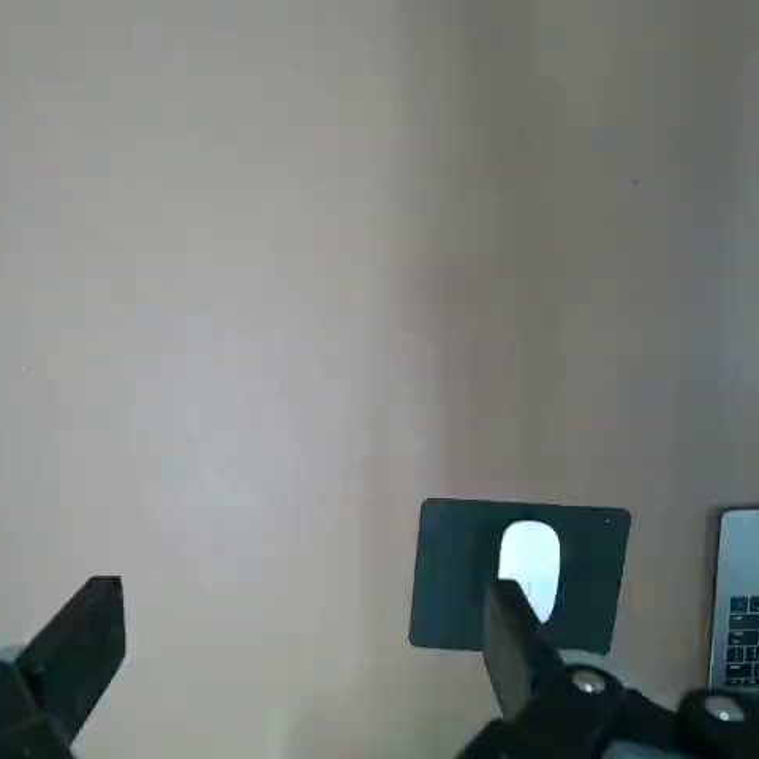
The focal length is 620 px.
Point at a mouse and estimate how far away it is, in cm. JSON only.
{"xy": [527, 560], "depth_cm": 59.7}
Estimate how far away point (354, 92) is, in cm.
53.2
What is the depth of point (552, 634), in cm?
62.1
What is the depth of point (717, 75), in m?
0.525
